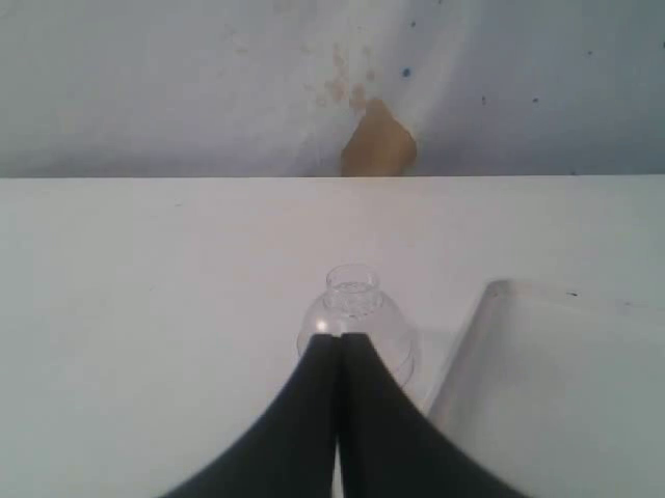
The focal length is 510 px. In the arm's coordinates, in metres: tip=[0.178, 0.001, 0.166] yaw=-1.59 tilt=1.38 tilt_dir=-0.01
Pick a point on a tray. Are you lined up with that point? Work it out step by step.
Tray: pixel (551, 394)
Where the gripper would land if it went straight down: below the image
Error right in the image ≈ 0.150 m
Error up in the image ≈ 0.163 m
Image right, in the arm's axes = (cos(yaw), sin(yaw)) = (cos(-1.59), sin(-1.59)) = (-0.019, -1.000)
Image up, in the arm's axes = (-sin(yaw), cos(yaw)) = (1.000, -0.019)
Move = error right * image right + error up * image up = 0.150 * (-0.019, -1.000) + 0.163 * (1.000, -0.019) = (0.160, -0.153) m
New position = tip + move = (0.178, 0.001) + (0.160, -0.153) = (0.338, -0.152) m
Distance to move = sqrt(0.160^2 + (-0.153)^2) = 0.221 m
Lined up (within 0.02 m)? 0.221 >= 0.02, so no
